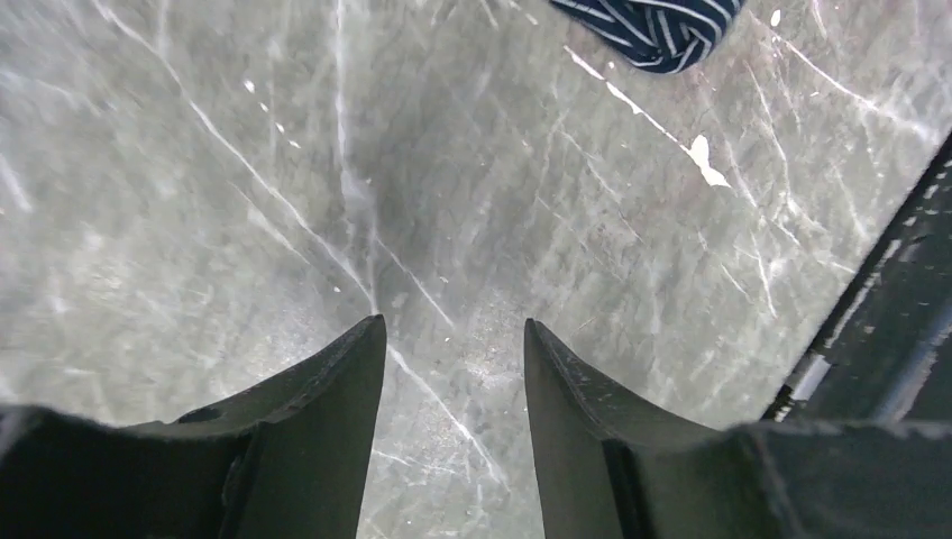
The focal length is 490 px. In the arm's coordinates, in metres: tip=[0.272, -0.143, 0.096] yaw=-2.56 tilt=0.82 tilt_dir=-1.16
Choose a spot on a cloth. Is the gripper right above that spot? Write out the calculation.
Cloth: at (666, 33)
Where the gripper would land: (431, 294)
Error right in the picture ≈ 0.118 m
Error up in the picture ≈ 0.130 m
Picture right, in the arm's axes = (cos(yaw), sin(yaw)) = (cos(-2.56), sin(-2.56)) = (-0.836, -0.549)
Picture up, in the arm's axes = (-sin(yaw), cos(yaw)) = (0.549, -0.836)
Move = error right × picture right + error up × picture up = 0.118 × (-0.836, -0.549) + 0.130 × (0.549, -0.836) = (-0.027, -0.173) m
Target = tip + move = (0.272, -0.143) + (-0.027, -0.173) = (0.245, -0.316) m
Length of the move = √((-0.027)² + (-0.173)²) = 0.175 m
Lined up (within 0.02 m)? 0.175 ≥ 0.02, so no
